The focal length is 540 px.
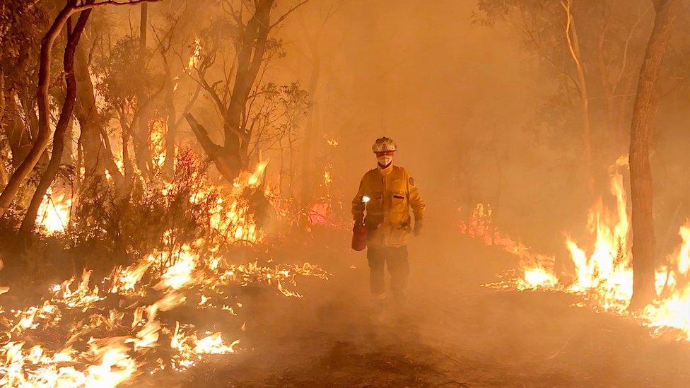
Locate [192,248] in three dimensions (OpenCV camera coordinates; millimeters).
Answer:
(-2416, 863, 8594)

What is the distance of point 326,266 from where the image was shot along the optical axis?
1184 cm

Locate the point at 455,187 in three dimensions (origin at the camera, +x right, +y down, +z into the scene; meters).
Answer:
(4.73, -0.27, 23.16)

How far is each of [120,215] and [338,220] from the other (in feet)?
40.7

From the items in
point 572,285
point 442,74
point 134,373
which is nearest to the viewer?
point 134,373

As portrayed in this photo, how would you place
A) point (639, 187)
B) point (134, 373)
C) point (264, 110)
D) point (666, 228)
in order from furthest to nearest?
point (264, 110) → point (666, 228) → point (639, 187) → point (134, 373)

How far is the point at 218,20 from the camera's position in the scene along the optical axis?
17688 mm

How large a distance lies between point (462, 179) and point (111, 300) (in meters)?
18.5

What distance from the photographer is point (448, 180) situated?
2392cm

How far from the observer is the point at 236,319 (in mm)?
6750

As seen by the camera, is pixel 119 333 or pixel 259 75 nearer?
pixel 119 333

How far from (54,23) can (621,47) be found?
12314 millimetres

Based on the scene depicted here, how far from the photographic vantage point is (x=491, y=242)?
63.6ft

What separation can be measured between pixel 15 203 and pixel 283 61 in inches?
710

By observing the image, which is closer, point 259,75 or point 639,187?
point 639,187

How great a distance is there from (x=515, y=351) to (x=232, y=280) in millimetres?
4590

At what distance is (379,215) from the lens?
7586mm

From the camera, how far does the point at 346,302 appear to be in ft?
27.2

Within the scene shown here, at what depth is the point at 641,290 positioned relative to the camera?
24.2 feet

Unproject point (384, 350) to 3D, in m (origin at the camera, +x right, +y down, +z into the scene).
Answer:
(0.44, 1.71, 5.93)

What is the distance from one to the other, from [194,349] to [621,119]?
10202mm

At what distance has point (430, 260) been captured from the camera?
14.7 metres

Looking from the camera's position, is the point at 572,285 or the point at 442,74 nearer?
the point at 572,285
